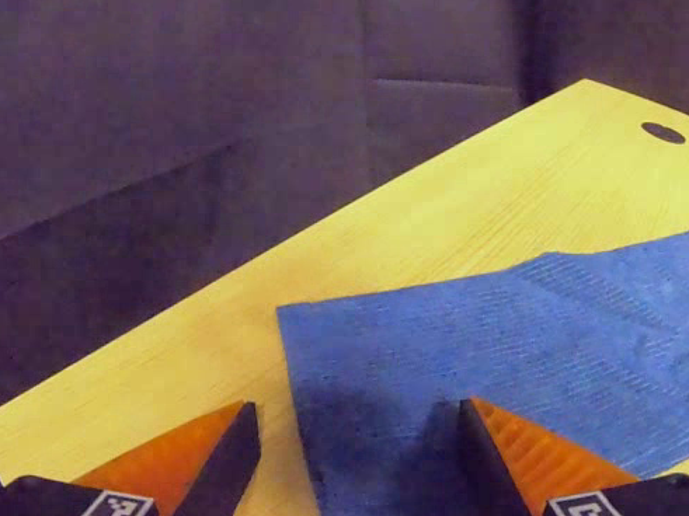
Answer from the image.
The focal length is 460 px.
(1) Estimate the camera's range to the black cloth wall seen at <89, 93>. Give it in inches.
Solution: It's about 18.8 inches away.
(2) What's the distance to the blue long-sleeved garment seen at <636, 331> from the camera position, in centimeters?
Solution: Estimated at 17.8 centimeters.
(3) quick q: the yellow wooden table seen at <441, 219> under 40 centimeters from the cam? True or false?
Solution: true
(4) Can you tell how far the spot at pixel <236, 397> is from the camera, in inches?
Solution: Depth: 6.9 inches.
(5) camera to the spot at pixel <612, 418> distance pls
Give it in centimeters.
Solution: The camera is 14.4 centimeters from the spot at pixel <612, 418>.
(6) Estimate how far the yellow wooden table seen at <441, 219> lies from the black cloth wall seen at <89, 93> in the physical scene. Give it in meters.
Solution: Around 0.495 meters.
